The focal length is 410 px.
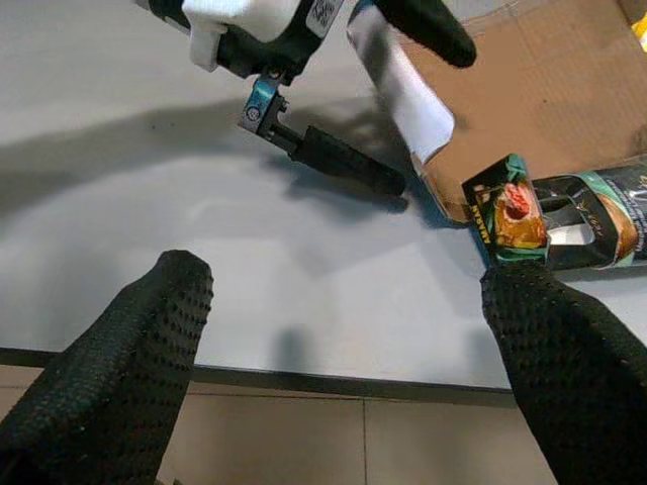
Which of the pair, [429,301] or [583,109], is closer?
[429,301]

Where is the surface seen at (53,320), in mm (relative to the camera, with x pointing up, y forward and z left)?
(-34, 166, 110)

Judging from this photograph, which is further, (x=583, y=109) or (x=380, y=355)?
(x=583, y=109)

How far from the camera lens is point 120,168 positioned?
9.24 inches

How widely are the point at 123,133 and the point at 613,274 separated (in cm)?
27.6

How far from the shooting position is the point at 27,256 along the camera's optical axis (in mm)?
191

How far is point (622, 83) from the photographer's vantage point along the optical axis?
0.231m

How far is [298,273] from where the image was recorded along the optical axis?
180 mm

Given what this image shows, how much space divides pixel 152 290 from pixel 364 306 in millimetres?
106

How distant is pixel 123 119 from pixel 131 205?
92 mm

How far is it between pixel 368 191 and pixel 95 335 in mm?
166

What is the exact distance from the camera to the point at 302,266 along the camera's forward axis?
18.2 cm

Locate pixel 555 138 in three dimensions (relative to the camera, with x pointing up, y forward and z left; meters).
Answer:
(0.055, 0.224, -0.128)

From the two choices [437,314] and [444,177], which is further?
[444,177]

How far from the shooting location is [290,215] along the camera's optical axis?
0.668 ft

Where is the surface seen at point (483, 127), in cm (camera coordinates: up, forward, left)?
(6.3, 23.5, -9.2)

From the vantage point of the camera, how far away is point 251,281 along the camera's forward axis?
0.177 metres

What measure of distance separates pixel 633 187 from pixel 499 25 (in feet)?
0.480

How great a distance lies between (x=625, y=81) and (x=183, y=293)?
0.268 m

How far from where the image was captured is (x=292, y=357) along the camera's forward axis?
0.506 feet

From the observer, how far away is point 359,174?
0.194m
